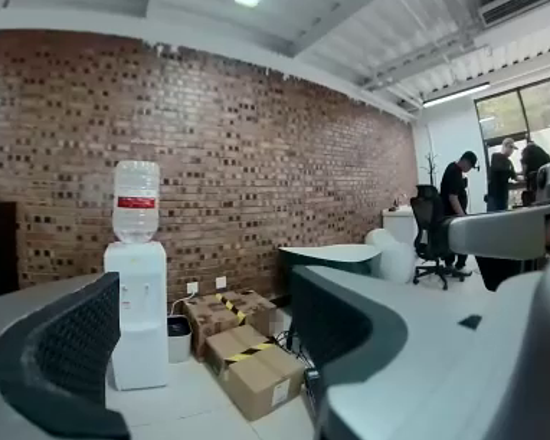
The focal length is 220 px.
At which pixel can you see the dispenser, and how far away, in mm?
(136,331), 927 mm

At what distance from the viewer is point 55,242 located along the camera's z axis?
3.337 feet

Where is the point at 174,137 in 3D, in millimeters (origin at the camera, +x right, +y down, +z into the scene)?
(-753, -624, 1453)

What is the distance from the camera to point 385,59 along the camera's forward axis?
2611mm

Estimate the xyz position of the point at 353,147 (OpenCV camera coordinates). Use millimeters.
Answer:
(1106, -938, 2921)

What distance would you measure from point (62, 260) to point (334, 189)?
9.081ft

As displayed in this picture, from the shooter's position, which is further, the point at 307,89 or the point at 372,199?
the point at 372,199

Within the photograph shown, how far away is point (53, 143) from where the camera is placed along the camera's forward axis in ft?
2.963

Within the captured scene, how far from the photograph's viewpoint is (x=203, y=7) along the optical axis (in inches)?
52.62

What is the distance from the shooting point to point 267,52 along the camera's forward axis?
1.926 metres

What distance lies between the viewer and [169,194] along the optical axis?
1490 millimetres

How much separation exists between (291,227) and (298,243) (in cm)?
20.5

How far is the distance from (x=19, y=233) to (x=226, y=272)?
1.634 metres

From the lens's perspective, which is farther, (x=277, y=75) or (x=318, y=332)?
(x=277, y=75)

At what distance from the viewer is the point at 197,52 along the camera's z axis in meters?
1.461

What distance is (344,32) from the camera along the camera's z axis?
6.529 ft

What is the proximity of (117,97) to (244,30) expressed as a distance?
62.33 inches

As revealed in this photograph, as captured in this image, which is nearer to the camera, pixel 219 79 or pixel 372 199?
pixel 219 79
